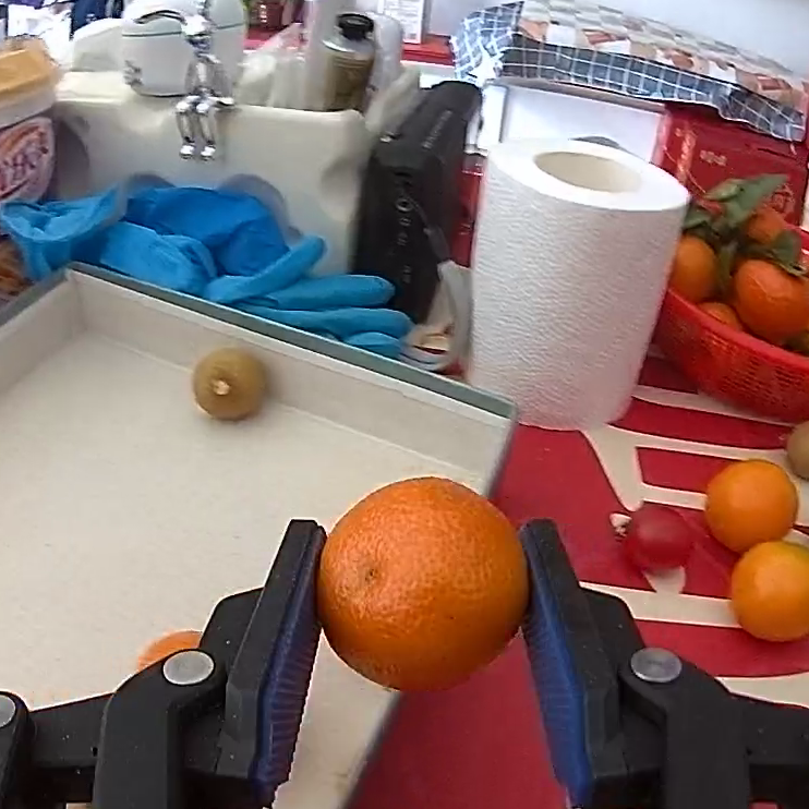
(1) Would a person facing the camera need to reach to their right to get the grey tray at x=260, y=360?
Solution: yes
(2) A vertical line starts at the photo's centre and slides sideways. To reach a side edge without ever crossing the grey tray at x=260, y=360, which way should it slide, right or left?
Solution: right
